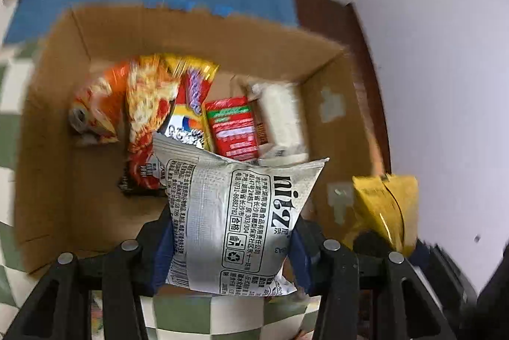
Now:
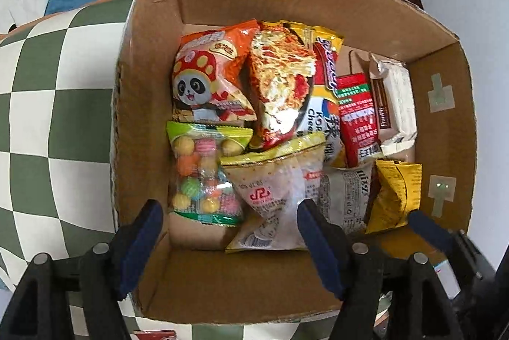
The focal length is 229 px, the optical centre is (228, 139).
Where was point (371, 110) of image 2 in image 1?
[251, 128]
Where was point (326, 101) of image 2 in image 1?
[186, 118]
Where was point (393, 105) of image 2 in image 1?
[268, 121]
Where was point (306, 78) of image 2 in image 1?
[168, 101]
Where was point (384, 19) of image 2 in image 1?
[252, 41]
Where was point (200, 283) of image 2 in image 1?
hidden
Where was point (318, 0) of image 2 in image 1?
[182, 34]
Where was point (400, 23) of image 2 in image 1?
[272, 42]
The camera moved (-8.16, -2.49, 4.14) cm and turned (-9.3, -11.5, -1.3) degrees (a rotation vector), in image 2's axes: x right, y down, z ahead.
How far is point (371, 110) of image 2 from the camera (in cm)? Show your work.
In image 1: (251, 128)
Lens distortion: too large to triangulate
Depth by eye ≈ 22.3 cm
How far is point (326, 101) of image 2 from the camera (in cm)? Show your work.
In image 1: (186, 118)
Lens distortion: too large to triangulate
Depth by eye ≈ 18.8 cm
